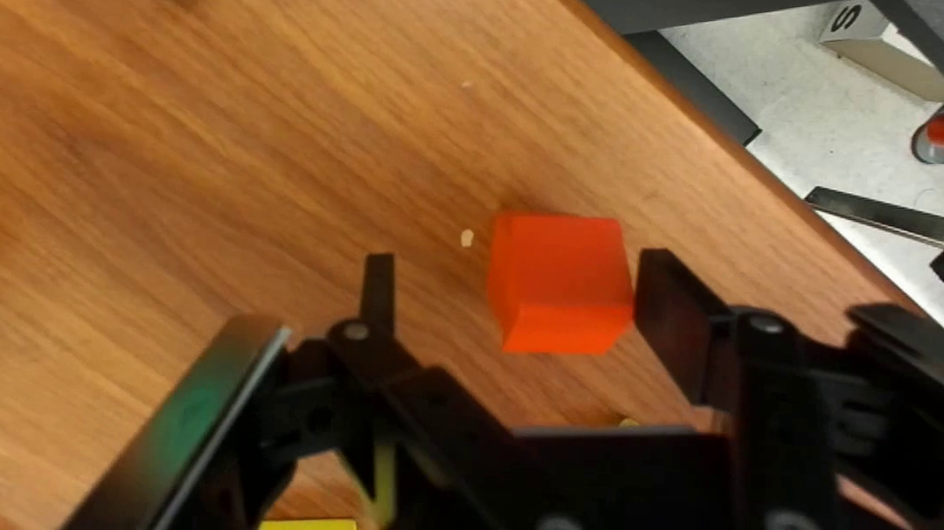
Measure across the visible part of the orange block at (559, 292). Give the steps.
Real size ~ 3.8 cm
Endpoints: (559, 352), (561, 215)
Size in pixels = sqrt((561 - 559)**2 + (352 - 215)**2) = 137 px
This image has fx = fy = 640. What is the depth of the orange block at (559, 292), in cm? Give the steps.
Distance from the camera = focal length * real size / size in pixels = 640 * 3.8 / 137 = 17.8 cm
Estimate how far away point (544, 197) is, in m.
0.20
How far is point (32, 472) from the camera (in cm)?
22.4
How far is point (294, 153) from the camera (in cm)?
20.0
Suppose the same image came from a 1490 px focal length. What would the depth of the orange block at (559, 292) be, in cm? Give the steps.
Distance from the camera = focal length * real size / size in pixels = 1490 * 3.8 / 137 = 41.3 cm
